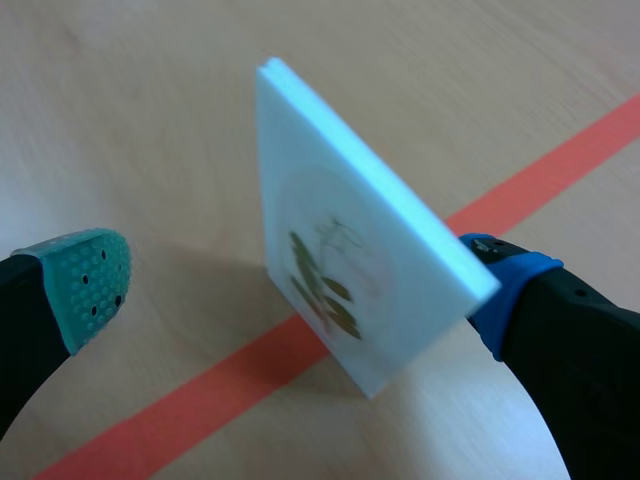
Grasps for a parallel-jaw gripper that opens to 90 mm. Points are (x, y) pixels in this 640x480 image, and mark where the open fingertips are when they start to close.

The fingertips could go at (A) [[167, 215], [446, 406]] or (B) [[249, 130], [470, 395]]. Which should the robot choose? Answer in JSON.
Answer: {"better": "B", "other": "slips"}

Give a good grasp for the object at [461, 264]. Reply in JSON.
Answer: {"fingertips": [[255, 304], [424, 185]]}

